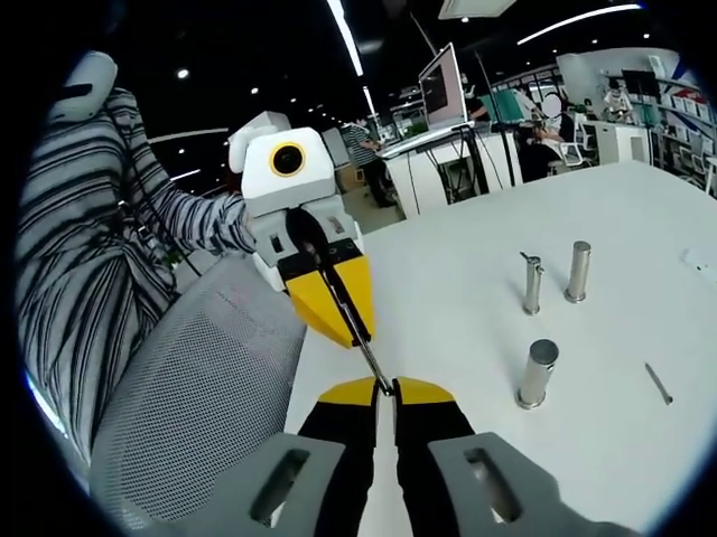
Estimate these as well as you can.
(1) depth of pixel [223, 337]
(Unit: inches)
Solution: 9.4 inches.
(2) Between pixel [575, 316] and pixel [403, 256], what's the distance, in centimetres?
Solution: 28.1 centimetres.
